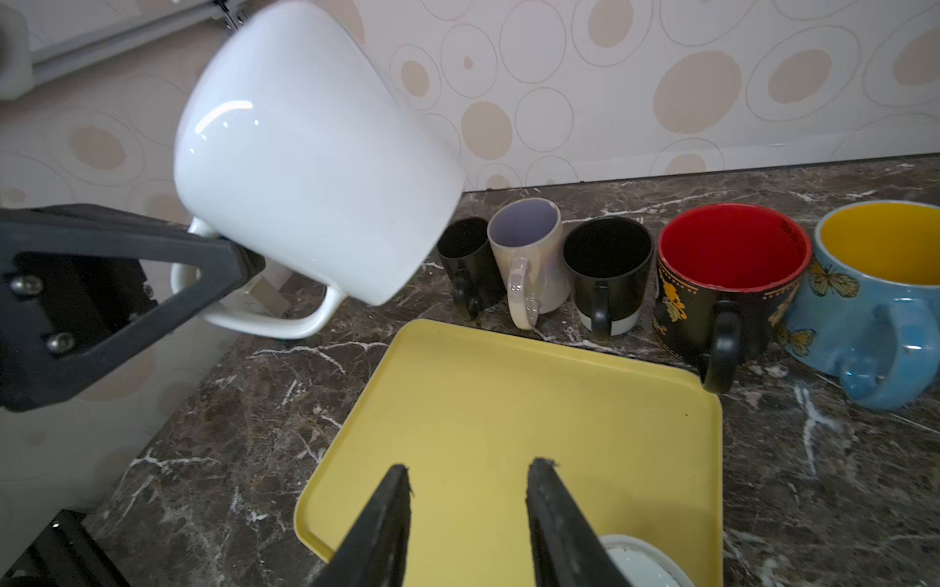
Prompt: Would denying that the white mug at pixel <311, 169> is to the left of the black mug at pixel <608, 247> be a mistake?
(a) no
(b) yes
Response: (b) yes

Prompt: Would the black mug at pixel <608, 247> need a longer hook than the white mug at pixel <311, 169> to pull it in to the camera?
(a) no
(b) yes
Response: (b) yes

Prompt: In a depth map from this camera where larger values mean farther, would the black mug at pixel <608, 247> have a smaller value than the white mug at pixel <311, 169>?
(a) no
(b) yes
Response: (a) no

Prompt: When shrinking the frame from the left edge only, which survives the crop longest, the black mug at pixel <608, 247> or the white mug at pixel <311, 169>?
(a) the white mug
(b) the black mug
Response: (b) the black mug

